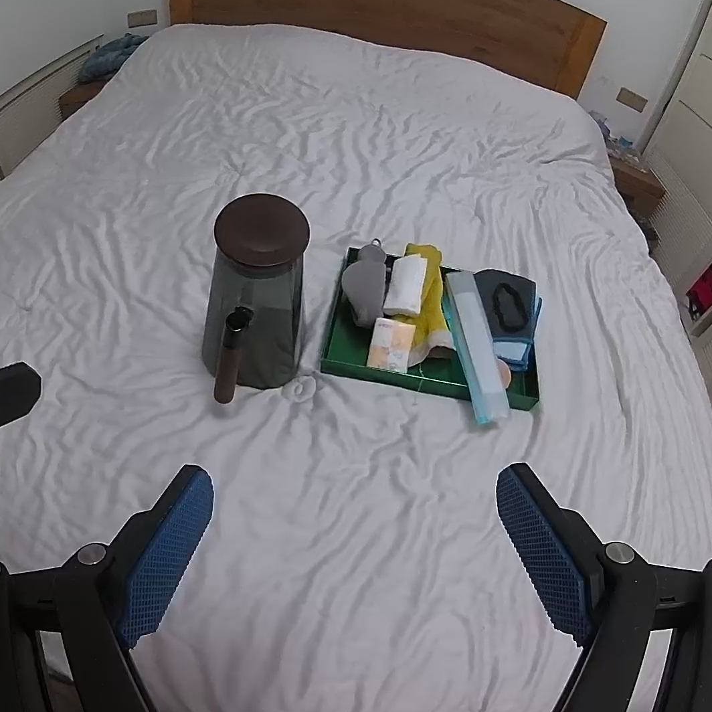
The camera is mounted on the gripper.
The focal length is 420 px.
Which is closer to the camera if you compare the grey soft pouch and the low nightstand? The grey soft pouch.
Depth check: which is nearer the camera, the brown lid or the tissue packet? The brown lid.
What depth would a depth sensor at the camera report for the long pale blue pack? 54.7 cm.
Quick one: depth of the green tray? 54.7 cm.
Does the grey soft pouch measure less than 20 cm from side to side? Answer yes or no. Yes.
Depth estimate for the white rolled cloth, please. 59.2 cm.
